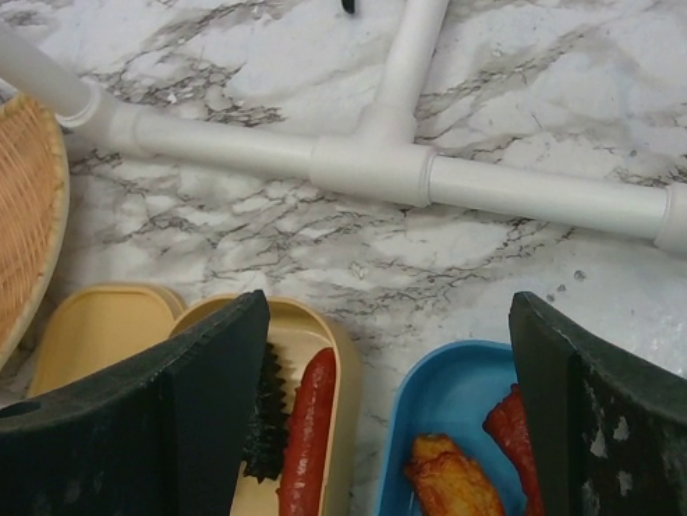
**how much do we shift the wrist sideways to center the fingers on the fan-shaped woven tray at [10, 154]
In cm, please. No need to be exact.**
left: 27 centimeters

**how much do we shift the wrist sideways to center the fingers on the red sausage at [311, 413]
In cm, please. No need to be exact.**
left: 4 centimeters

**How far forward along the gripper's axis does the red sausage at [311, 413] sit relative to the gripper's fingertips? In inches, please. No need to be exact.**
1 inch

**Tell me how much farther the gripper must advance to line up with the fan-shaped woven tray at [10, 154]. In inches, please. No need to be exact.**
8 inches

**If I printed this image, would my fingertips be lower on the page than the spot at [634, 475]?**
no

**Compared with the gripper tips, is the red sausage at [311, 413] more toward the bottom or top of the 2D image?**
bottom

